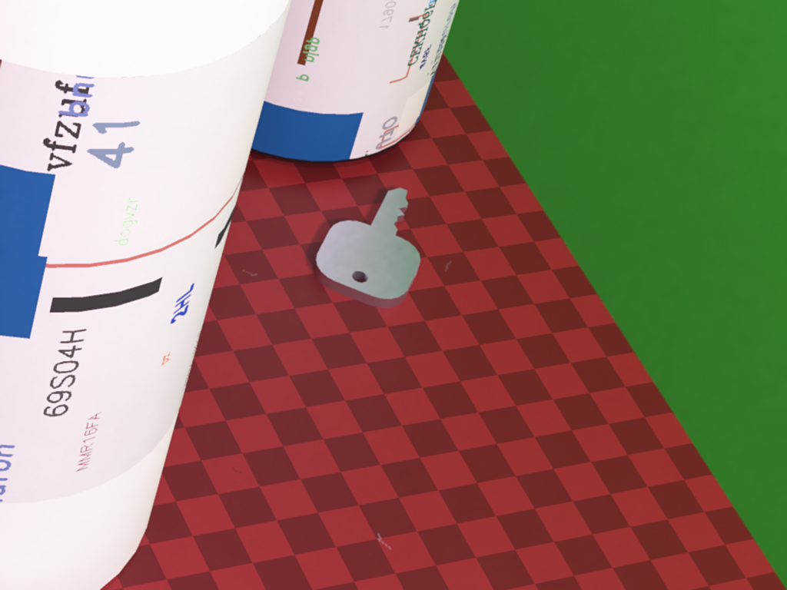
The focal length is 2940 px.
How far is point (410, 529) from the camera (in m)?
0.674
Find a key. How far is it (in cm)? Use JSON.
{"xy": [370, 256], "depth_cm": 73.2}
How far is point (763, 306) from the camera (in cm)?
94.3
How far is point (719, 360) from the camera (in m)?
0.970
